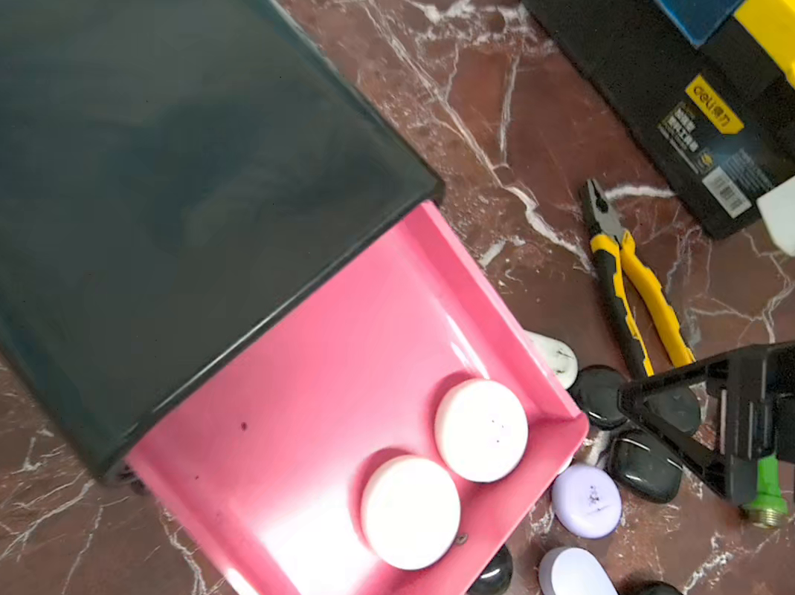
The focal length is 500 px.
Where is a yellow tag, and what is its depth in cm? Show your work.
Location: (714, 107)
Endpoints: (692, 82), (736, 132)
Apparent size = √((736 - 692)² + (132 - 82)²) = 67 px
True size ≈ 5.3 cm
Distance from the camera = focal length · true size / apparent size = 500 · 5.3 / 67 = 39.6 cm
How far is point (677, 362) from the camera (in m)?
0.423
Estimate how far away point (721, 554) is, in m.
0.389
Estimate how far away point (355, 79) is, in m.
0.463
